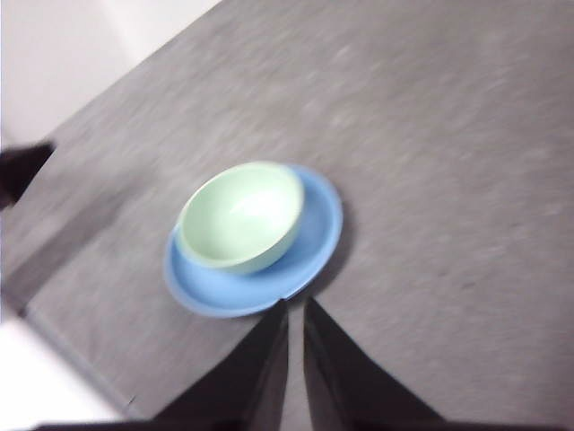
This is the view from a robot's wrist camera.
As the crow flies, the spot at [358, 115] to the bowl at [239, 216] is 22.9 cm.
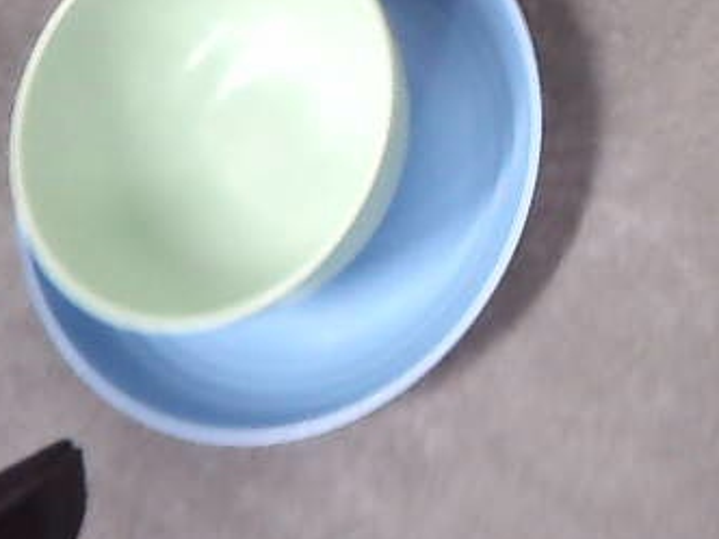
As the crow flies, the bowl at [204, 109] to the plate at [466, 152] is 10.1 cm.
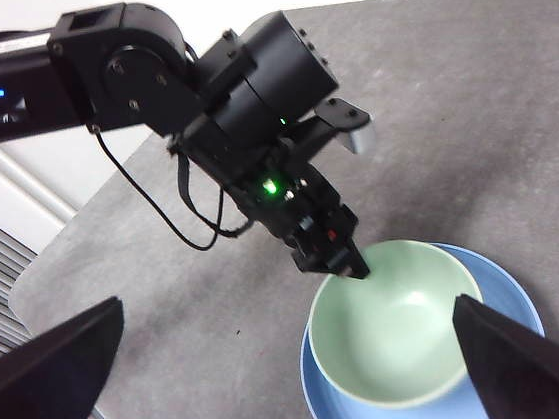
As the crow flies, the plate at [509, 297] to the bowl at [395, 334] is 9.7 cm.
